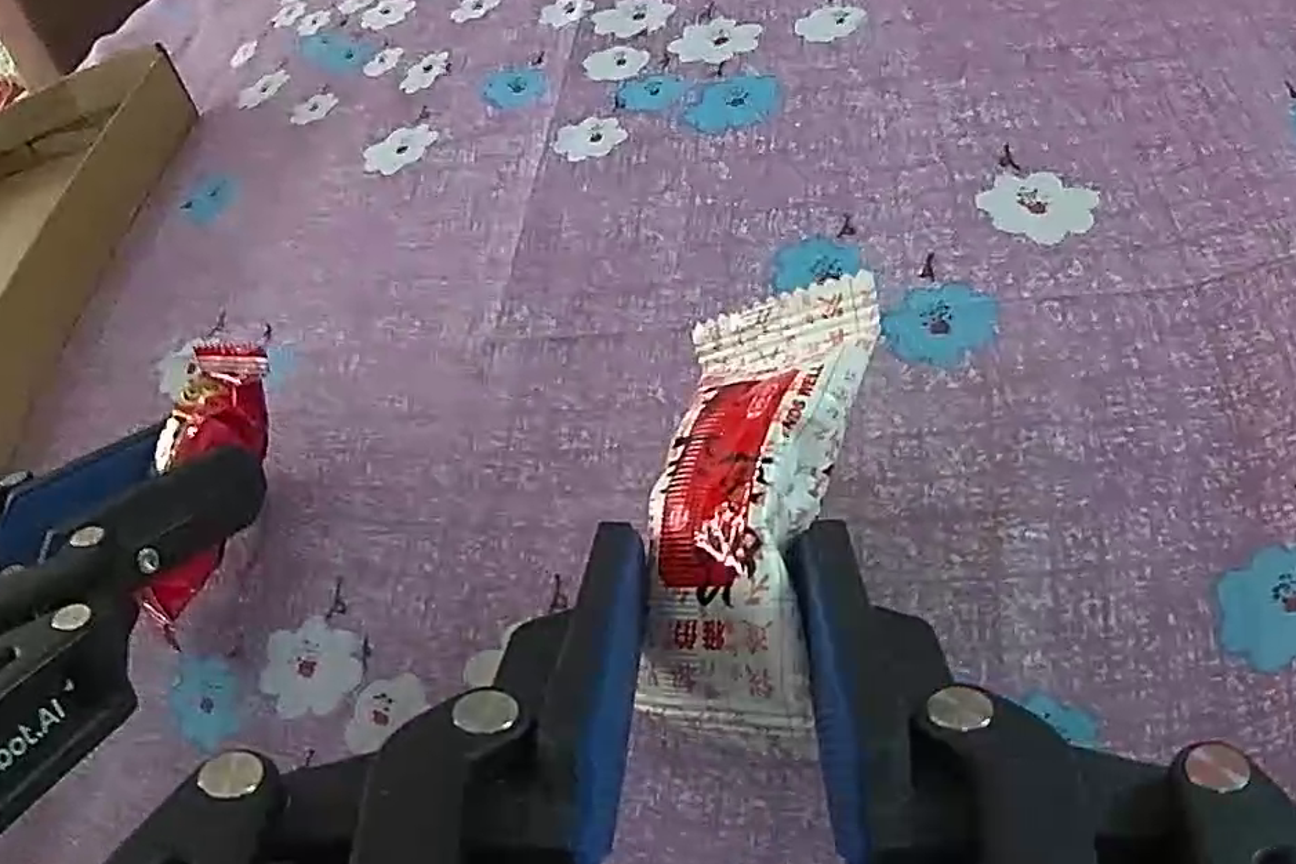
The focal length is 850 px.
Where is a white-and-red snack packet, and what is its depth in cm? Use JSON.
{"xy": [751, 453], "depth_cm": 11.9}
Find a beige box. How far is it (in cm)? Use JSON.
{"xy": [0, 242], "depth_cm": 29.4}
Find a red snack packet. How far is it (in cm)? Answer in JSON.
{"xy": [222, 403], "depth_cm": 16.3}
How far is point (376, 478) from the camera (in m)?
0.175
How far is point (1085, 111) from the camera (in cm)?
19.7
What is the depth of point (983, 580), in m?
0.134
